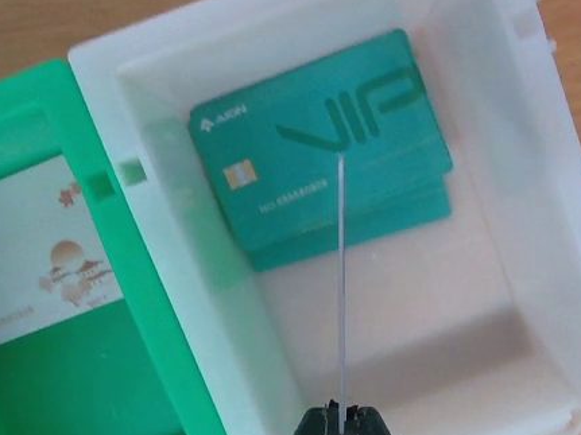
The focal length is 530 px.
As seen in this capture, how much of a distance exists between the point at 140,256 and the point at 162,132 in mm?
41

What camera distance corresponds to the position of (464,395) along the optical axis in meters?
0.21

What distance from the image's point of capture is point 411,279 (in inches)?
8.53

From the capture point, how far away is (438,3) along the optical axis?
175mm

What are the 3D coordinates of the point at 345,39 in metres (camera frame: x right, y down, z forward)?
(0.019, -0.061, 0.184)

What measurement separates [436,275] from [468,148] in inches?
2.10

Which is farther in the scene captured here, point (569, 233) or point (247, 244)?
point (247, 244)

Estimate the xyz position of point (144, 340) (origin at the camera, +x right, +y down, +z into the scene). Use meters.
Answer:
(-0.040, 0.034, 0.148)

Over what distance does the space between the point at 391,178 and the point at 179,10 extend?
9.6cm

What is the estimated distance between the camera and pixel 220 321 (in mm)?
148

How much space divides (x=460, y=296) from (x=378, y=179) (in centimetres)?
6.2

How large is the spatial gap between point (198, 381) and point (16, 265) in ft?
0.33

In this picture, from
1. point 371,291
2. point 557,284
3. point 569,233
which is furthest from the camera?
point 371,291

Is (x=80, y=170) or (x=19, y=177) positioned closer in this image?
(x=80, y=170)

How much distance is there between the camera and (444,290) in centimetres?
21.6

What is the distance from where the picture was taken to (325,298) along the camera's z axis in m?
0.22

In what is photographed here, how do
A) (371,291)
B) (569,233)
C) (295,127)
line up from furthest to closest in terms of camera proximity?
1. (371,291)
2. (295,127)
3. (569,233)

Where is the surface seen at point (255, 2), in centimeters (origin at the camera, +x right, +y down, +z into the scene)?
(-0.9, -5.6, 14.2)

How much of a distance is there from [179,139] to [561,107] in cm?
11.9

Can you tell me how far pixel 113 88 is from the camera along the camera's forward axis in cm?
14.5

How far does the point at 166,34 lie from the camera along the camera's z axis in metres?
0.14

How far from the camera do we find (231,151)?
0.20 meters
